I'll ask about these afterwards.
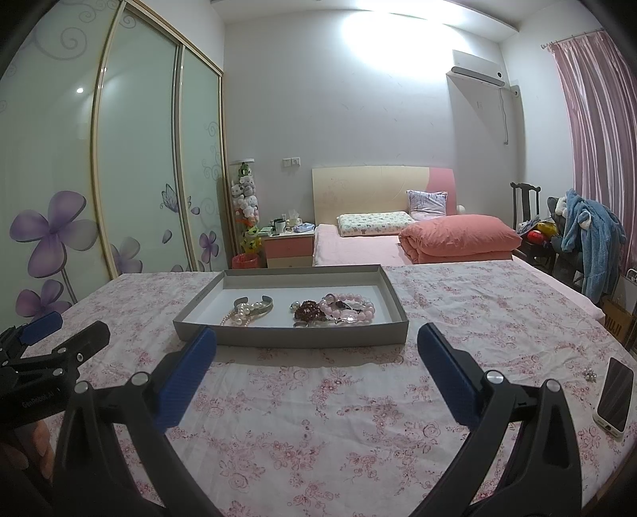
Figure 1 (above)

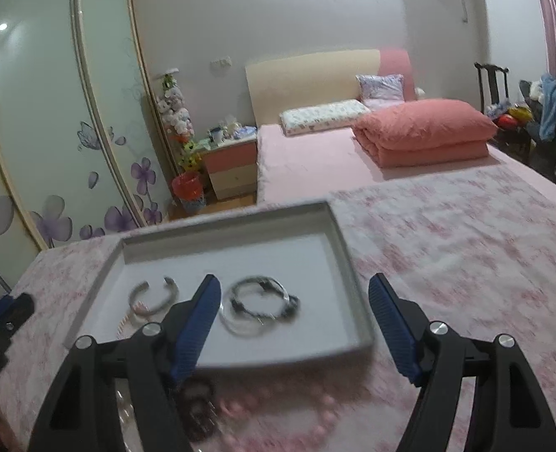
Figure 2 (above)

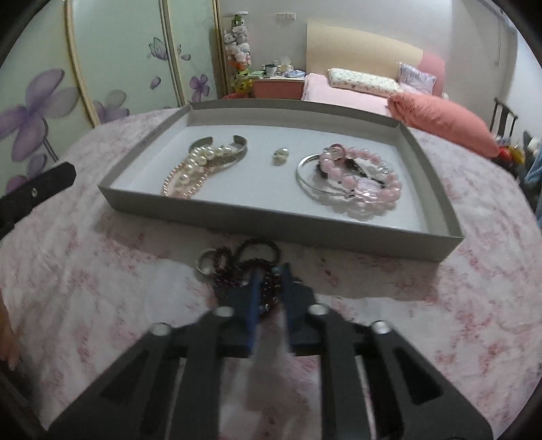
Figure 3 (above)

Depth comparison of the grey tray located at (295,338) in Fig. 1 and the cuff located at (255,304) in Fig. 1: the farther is the cuff.
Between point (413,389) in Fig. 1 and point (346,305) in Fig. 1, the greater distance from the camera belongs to point (346,305) in Fig. 1.
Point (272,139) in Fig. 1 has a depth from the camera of two hundred nineteen centimetres.
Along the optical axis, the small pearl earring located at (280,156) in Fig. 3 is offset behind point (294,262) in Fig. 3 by seven centimetres.
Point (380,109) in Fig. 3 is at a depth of one hundred ten centimetres.
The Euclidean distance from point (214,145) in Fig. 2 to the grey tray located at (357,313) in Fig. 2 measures one hundred ninety-four centimetres.
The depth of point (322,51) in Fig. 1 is one hundred eighty-six centimetres.
